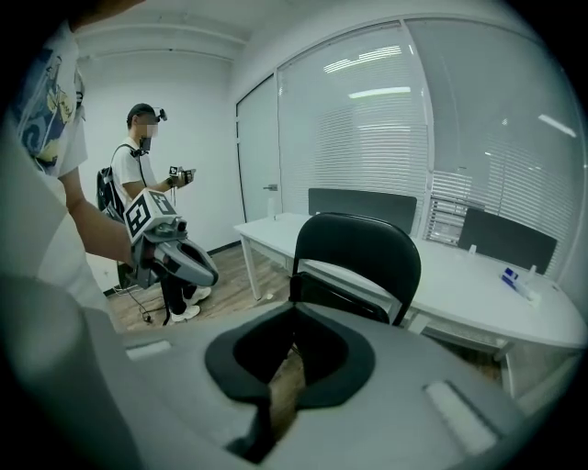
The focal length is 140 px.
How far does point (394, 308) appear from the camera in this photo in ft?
1.127

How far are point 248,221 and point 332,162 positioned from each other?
158.1 centimetres

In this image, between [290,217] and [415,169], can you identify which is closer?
[415,169]

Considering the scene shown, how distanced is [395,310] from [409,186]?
0.709m

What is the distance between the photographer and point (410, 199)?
64.8 centimetres

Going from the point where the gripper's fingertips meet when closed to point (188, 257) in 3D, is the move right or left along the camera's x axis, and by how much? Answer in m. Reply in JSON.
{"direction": "left", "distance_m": 0.162}

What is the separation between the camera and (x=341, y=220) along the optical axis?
1.363 feet

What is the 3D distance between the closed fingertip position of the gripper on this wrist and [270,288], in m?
1.427

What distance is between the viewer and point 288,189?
1316mm

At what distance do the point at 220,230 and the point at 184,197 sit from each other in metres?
0.745

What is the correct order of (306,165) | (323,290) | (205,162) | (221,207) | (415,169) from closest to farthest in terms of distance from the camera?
(323,290)
(415,169)
(306,165)
(205,162)
(221,207)

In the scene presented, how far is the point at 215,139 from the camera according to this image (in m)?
1.604

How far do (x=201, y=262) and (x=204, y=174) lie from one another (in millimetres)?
2054

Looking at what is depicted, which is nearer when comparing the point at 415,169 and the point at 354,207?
the point at 415,169

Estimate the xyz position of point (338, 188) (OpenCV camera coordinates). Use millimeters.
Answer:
(311, -349, 975)

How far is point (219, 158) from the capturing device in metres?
1.729

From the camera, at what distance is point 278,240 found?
2.451 ft

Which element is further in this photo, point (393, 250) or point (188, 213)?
point (188, 213)

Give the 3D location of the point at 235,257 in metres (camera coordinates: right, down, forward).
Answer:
(-0.940, 0.340, 2.019)

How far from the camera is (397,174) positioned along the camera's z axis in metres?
0.685

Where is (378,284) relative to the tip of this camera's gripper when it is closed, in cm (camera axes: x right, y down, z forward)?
(24.9, 9.2, 25.8)

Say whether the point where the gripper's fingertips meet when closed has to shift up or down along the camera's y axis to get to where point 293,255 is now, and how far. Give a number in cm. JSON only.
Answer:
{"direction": "down", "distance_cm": 3.6}

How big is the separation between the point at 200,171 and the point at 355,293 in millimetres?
2233

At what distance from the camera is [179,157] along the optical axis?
1.361 metres

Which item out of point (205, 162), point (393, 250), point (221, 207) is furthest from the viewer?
point (221, 207)

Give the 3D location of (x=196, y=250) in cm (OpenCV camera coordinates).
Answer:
(-18.8, 2.7, 22.5)

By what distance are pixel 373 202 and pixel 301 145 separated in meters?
0.769
